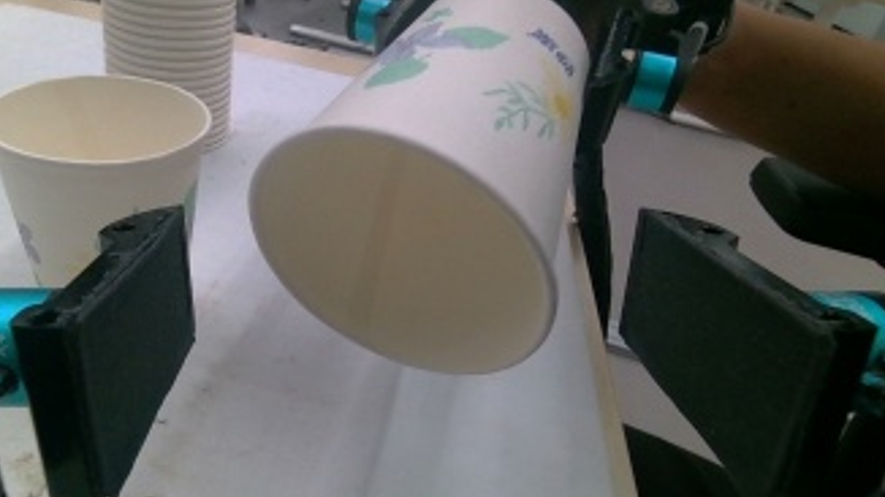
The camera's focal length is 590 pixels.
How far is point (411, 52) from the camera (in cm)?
12.8
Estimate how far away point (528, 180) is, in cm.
10.5
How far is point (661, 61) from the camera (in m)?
0.15
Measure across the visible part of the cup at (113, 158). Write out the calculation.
Real size ~ 6.8 cm
Endpoints: (8, 199), (209, 122)
Apparent size = sqrt((209 - 8)**2 + (199 - 122)**2) = 215 px
